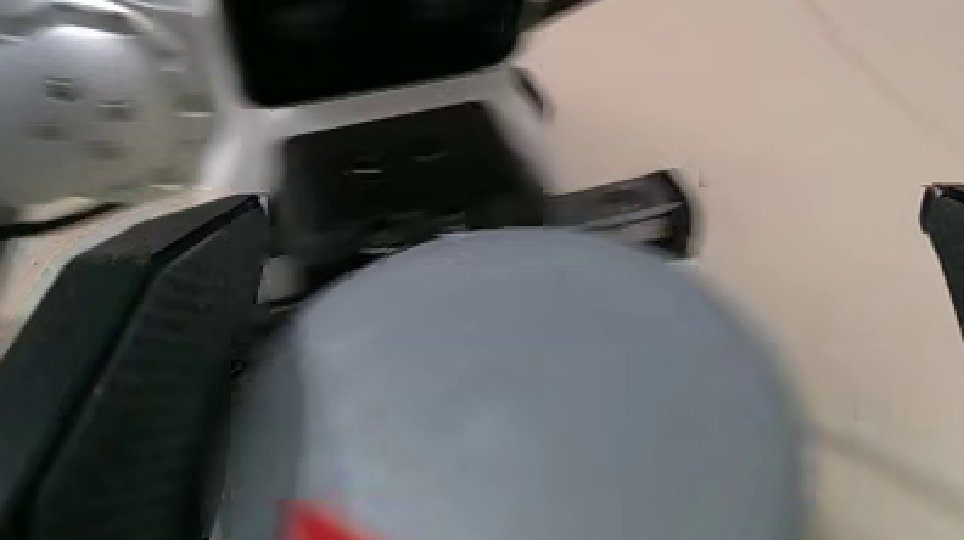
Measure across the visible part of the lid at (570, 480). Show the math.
True size ≈ 4.9 cm
Endpoints: (225, 480), (806, 480)
Apparent size = 806 - 225 = 581 px
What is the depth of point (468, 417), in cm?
8.1
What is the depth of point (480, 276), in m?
0.094
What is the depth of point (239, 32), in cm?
12.4
